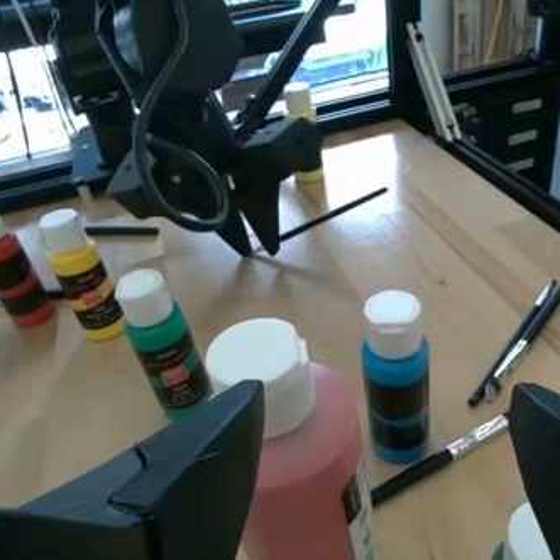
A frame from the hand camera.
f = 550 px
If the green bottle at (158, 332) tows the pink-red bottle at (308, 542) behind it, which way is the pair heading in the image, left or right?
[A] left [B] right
A
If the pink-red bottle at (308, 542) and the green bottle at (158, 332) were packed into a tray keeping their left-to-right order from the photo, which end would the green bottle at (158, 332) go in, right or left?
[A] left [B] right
A
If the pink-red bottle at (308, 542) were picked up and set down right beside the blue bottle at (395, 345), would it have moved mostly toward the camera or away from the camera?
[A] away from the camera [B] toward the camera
A
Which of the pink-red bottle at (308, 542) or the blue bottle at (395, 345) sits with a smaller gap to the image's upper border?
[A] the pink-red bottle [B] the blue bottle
B
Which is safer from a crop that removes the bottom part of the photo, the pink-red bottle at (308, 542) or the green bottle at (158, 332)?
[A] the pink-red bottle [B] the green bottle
B
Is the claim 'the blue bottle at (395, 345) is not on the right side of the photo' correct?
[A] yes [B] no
B
